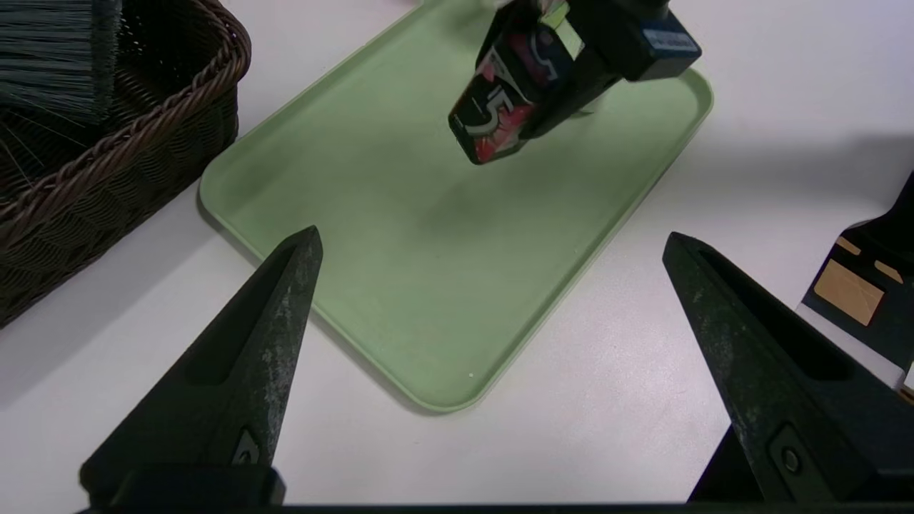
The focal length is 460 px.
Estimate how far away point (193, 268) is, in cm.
33.4
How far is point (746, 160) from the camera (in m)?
0.396
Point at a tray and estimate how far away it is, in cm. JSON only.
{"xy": [399, 270], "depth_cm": 33.8}
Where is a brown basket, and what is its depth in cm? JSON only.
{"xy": [143, 143], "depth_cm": 26.0}
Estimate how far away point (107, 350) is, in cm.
30.8
